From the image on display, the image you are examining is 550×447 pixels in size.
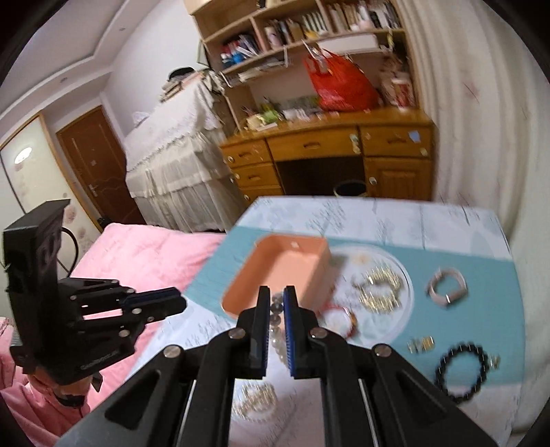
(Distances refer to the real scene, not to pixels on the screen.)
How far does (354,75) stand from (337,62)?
108mm

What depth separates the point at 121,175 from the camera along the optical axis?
2.63 metres

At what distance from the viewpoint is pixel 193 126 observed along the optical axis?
1190 mm

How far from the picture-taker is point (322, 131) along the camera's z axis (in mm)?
885

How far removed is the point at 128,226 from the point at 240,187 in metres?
0.90

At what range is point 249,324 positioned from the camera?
8.9 cm

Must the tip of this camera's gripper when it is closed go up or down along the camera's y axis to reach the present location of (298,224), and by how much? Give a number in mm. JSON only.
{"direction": "up", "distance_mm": 66}

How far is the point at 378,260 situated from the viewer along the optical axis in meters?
0.33

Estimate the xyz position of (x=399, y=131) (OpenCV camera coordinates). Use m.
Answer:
(0.531, -0.451, 0.706)

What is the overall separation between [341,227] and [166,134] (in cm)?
157.9

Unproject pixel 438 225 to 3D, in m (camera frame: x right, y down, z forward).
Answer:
(0.326, -0.023, 0.332)

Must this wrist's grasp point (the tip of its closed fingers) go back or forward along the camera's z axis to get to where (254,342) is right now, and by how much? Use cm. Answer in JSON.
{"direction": "back", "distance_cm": 5.3}

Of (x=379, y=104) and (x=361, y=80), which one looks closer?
(x=361, y=80)

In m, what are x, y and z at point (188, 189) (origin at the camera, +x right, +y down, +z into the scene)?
(-0.656, -0.356, 1.468)

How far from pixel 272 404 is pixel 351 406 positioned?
0.25 metres

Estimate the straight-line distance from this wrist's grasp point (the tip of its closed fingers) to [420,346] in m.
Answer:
0.23

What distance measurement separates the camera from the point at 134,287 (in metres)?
0.72

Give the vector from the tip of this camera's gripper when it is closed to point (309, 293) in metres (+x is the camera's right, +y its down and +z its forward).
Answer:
(0.048, 0.047, 0.174)

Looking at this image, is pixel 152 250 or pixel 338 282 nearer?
pixel 338 282

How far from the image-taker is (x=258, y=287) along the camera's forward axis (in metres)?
0.38

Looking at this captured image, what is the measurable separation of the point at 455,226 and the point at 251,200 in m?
1.26

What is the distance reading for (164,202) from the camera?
172.7 centimetres

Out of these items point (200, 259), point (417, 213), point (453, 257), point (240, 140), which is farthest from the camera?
point (240, 140)

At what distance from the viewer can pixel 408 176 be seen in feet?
2.70

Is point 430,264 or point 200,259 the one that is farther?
point 200,259

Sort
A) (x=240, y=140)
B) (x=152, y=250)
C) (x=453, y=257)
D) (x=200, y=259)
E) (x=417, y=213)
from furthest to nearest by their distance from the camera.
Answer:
(x=240, y=140), (x=152, y=250), (x=200, y=259), (x=417, y=213), (x=453, y=257)

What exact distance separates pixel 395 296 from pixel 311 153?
88.2 centimetres
